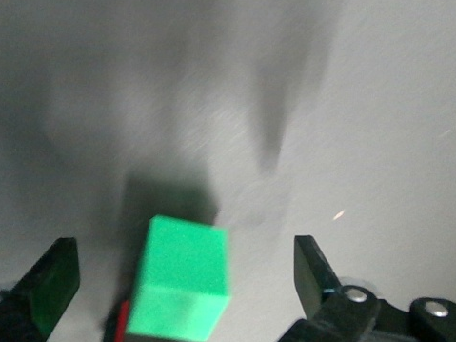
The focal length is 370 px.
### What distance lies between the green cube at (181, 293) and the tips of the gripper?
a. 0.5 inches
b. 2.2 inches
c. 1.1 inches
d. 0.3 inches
c

